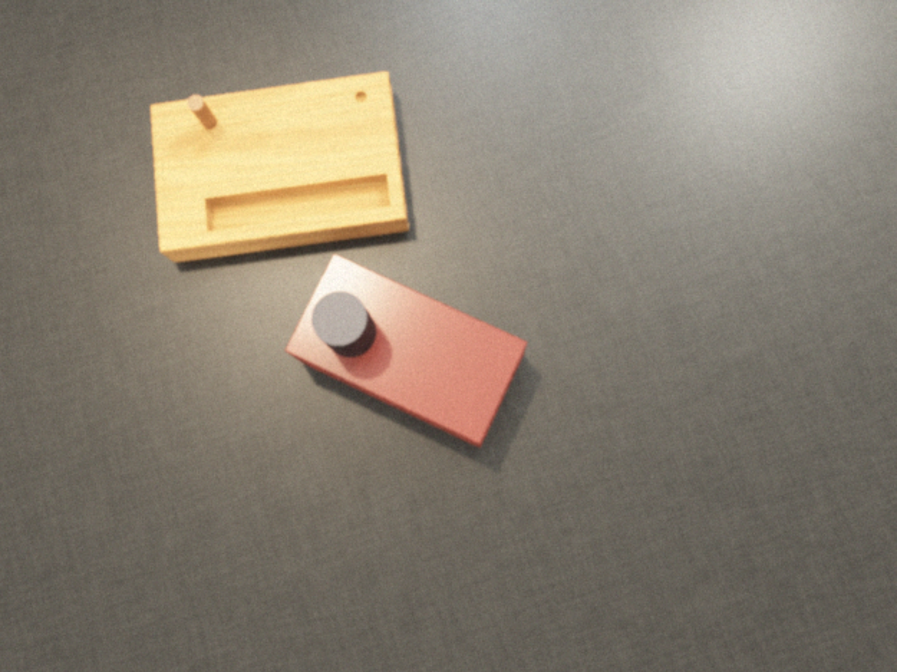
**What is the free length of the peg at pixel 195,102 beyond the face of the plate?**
2.0 centimetres

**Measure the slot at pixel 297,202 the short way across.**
1.6 centimetres

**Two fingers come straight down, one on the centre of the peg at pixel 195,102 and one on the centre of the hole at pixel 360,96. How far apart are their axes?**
7.2 centimetres

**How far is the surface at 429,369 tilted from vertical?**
90 degrees

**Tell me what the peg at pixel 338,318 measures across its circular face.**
2.2 centimetres

